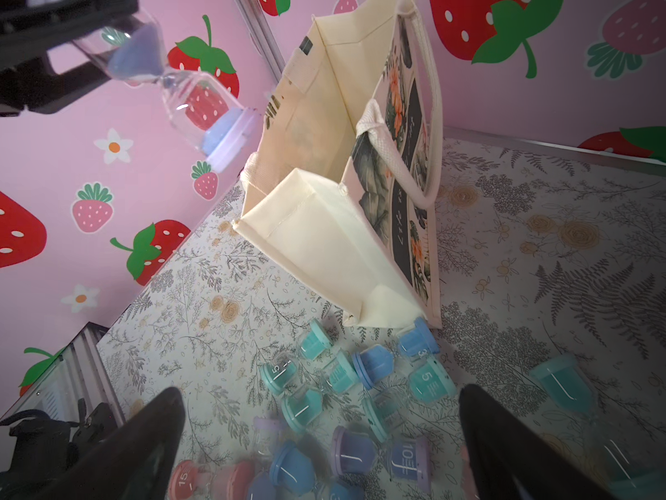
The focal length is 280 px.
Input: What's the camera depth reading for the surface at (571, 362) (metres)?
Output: 0.283 meters
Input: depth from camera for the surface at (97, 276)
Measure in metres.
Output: 0.597 meters
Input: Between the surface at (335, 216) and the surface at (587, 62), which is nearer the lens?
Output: the surface at (335, 216)
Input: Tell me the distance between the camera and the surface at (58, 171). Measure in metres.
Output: 0.484 meters
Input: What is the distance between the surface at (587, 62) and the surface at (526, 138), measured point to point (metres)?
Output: 0.123 meters
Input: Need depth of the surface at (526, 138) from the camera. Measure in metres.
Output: 0.484 meters
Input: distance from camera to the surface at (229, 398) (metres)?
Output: 0.423 meters
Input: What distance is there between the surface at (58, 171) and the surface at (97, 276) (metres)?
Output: 0.222 meters
